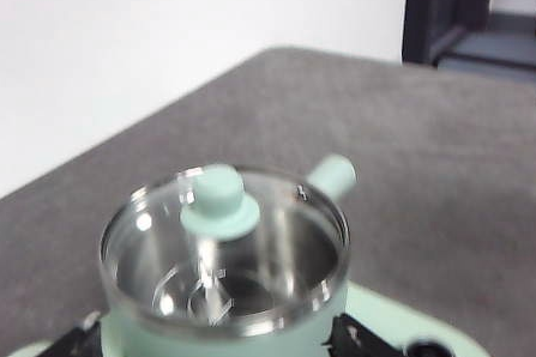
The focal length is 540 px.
For alignment with the pot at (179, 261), the direction of travel is left.
The lid knob lies ahead of the gripper tips, along the gripper axis, by 19.6 cm.
The TCP must translate sideways to align with the lid knob, by 0.4 cm right.
